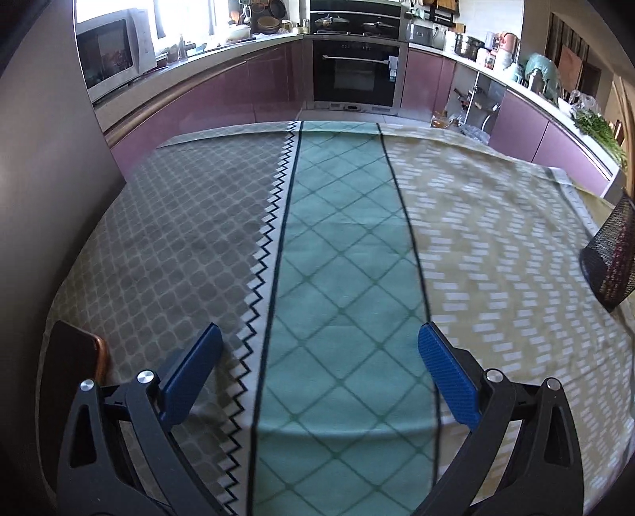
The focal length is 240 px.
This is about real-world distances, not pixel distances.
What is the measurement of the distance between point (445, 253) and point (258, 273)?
0.117 m

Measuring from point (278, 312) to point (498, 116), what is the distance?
1542mm

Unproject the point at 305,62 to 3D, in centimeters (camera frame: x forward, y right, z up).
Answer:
(162.7, -12.8, 168.2)

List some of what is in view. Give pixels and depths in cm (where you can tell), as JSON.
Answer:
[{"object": "mesh utensil holder", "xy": [612, 258]}, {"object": "green cloth strip", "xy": [341, 245], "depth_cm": 14.6}]

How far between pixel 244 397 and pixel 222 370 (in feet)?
0.057

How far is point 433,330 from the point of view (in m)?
0.097

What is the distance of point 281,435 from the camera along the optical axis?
84mm

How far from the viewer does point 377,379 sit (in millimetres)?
101

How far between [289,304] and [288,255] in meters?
0.031

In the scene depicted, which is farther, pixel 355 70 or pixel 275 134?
pixel 355 70

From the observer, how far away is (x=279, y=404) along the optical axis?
0.306 ft

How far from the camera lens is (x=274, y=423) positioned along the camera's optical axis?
88mm

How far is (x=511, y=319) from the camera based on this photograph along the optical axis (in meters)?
0.114

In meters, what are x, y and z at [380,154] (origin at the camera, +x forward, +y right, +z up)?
(0.209, 0.055, 0.095)

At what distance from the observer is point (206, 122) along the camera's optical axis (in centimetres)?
52.3

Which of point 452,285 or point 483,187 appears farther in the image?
point 483,187

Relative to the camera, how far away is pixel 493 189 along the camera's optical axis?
187 millimetres

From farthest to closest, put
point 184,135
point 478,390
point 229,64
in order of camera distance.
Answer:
point 229,64
point 184,135
point 478,390
